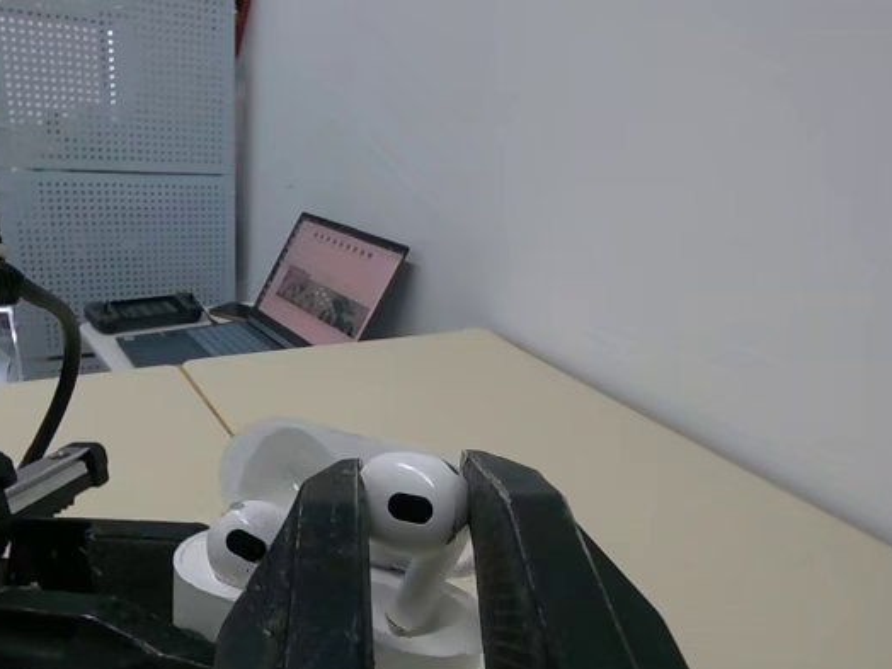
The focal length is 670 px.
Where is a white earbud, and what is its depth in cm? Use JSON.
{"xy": [239, 540], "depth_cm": 11.8}
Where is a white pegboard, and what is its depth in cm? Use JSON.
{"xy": [91, 84], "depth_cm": 113.1}
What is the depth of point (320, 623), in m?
0.063
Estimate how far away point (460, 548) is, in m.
0.095
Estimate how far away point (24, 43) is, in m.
1.072
